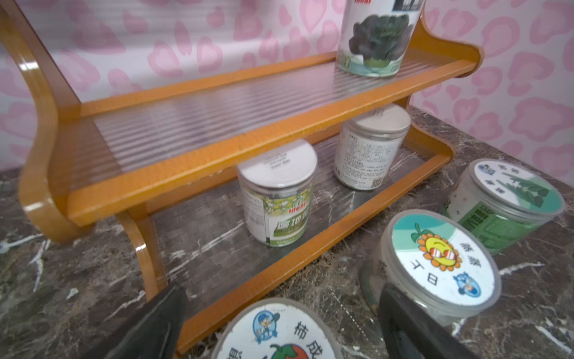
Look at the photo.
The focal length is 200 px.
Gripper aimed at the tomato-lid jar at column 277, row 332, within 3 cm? no
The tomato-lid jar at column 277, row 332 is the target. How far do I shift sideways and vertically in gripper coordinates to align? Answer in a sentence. The sideways and vertical offset from the gripper's axis to the tomato-lid jar at column 277, row 332 is 0.002 m to the left and 0.054 m down.
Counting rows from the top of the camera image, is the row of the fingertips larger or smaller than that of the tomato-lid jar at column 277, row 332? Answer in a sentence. The row number is smaller for the fingertips.
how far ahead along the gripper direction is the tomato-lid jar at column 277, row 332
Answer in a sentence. For the fingertips to be even with the tomato-lid jar at column 277, row 332, the arm must advance 0.011 m.
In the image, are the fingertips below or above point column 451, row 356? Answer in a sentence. In the image, the fingertips are above point column 451, row 356.
